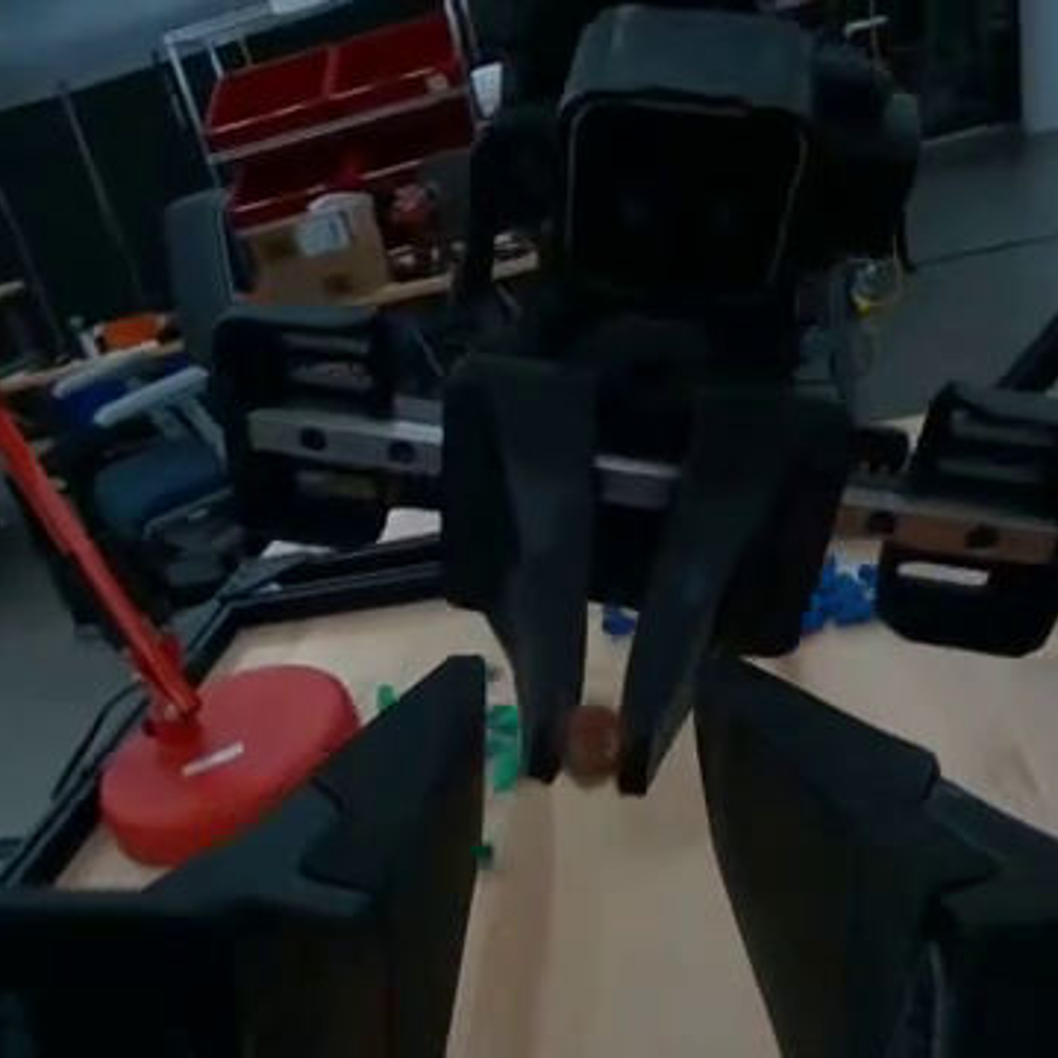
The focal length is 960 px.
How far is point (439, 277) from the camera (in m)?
2.689
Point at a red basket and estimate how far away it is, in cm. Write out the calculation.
Position in the image: (271, 98)
Edge pixels: (207, 116), (323, 86)
Span in the image = sqrt((323 - 207)**2 + (116 - 86)**2) = 120 px
Real span ~ 47.7 cm
Depth = focal length * real span / span in the image = 960 * 47.7 / 120 = 381.6 cm
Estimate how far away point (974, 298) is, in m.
3.618
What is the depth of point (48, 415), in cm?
282.3
